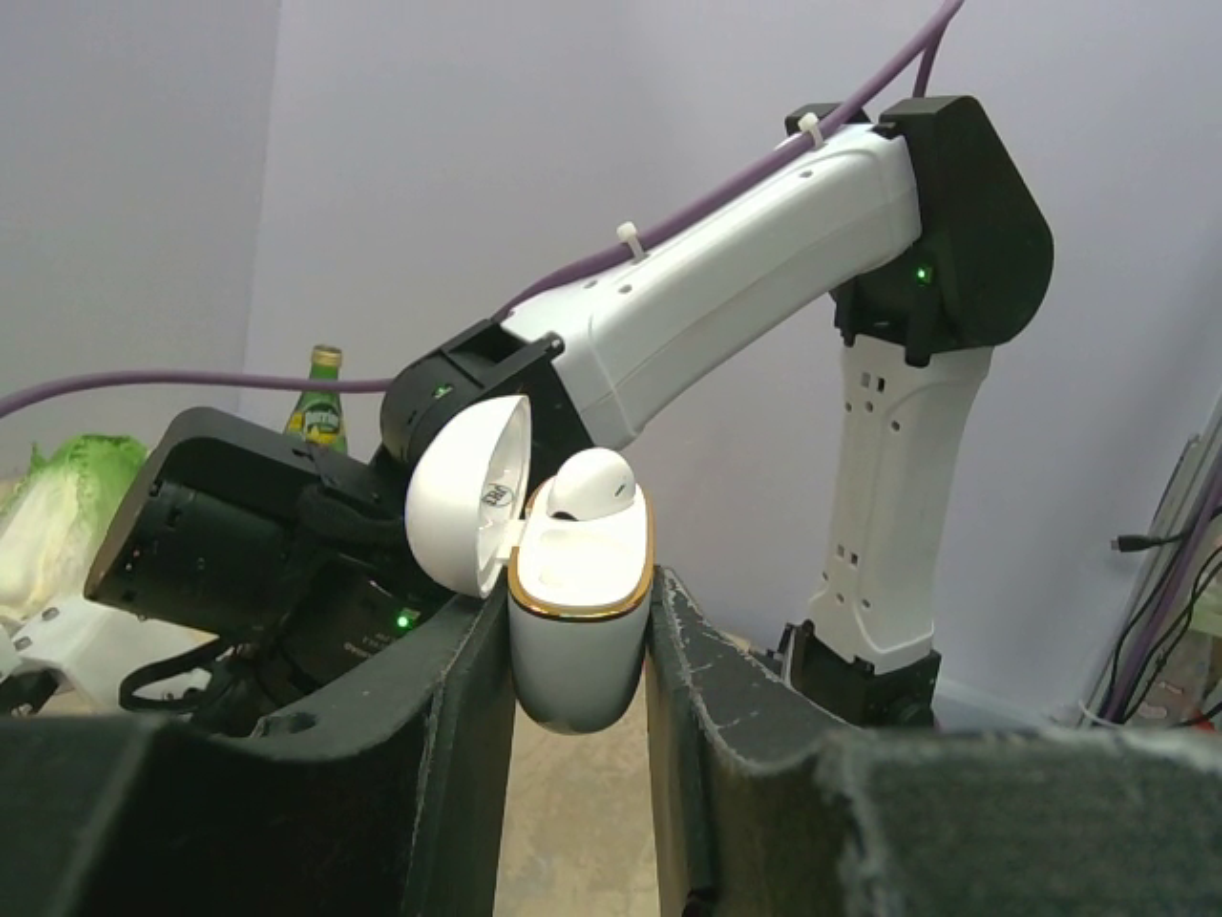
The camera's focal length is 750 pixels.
Operator: Along whichever side is longest, how long is the lid near x=468, y=482?
Robot: 34 mm
Operator: checking depth order, the charging case or the green bottle nearer the camera?
Robot: the charging case
